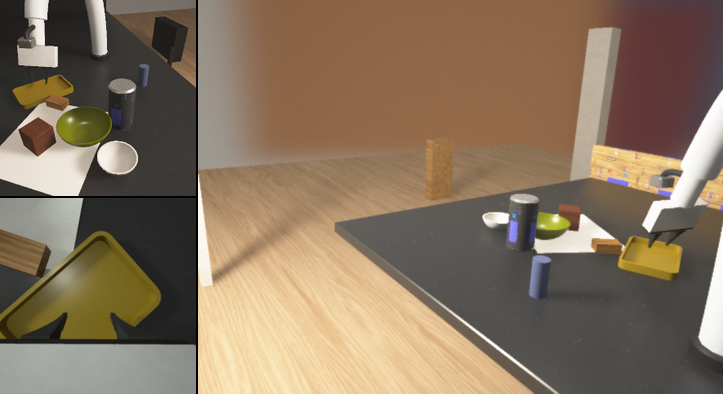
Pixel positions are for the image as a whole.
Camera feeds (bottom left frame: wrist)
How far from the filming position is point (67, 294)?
16.0 cm

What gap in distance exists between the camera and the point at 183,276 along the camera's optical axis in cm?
17.9

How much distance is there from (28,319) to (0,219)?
0.137 meters

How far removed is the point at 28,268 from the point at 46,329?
8.5 cm

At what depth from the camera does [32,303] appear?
0.510 feet

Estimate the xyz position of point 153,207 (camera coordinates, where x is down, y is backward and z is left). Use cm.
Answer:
(-12.1, -17.5, -7.4)

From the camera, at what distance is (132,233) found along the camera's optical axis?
0.565 feet

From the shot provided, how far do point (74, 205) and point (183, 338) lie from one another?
23.0 centimetres

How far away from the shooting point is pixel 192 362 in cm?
6.5

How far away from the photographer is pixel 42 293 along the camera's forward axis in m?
0.157

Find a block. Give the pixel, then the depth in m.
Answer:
(18, 253), 0.134 m

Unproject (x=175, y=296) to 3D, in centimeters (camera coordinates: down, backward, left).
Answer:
(0.0, -17.8, -10.3)

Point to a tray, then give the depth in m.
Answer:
[84, 294], 0.162 m

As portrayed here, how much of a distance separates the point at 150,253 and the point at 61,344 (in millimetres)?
163

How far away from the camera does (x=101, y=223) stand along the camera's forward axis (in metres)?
0.168

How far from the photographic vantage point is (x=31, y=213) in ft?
0.514
